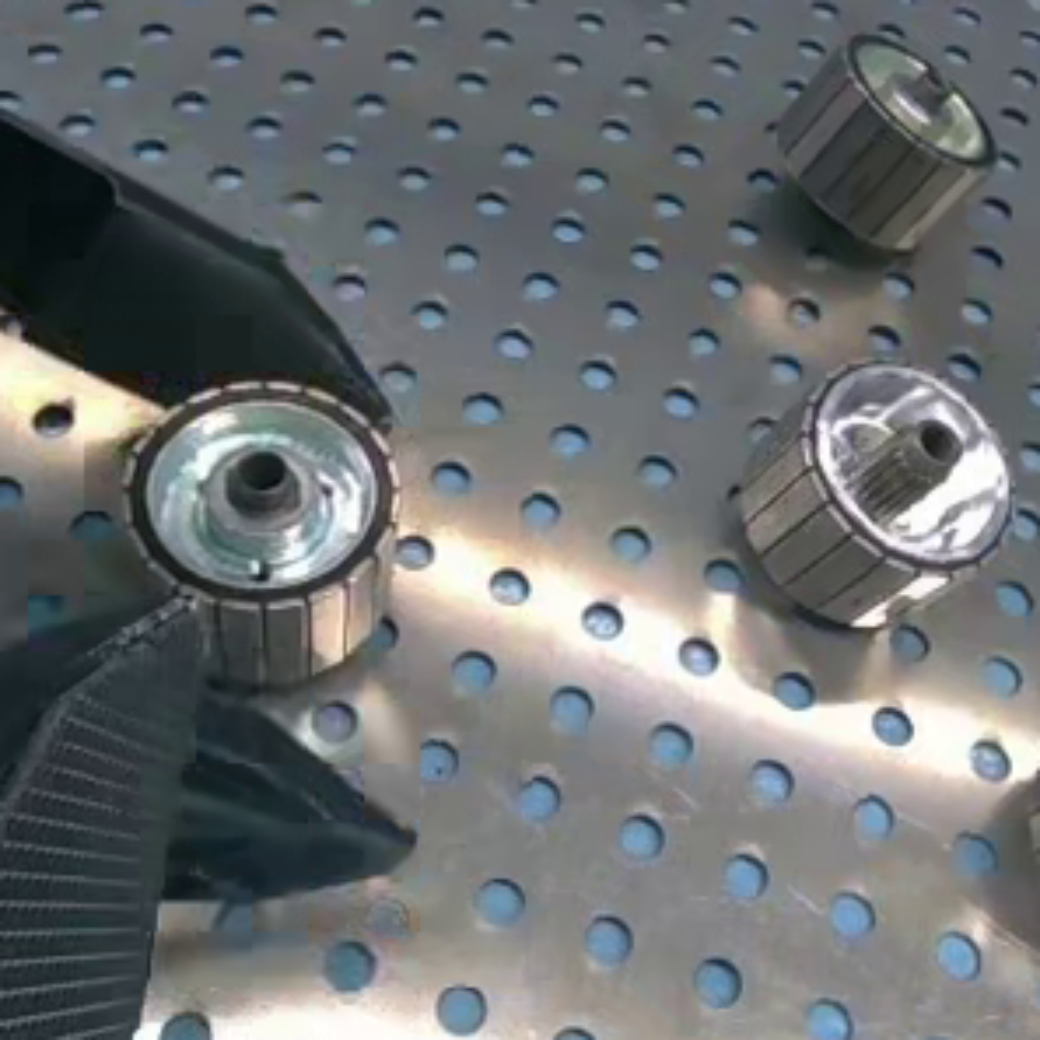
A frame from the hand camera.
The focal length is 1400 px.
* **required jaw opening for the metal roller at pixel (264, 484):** 3.5 cm
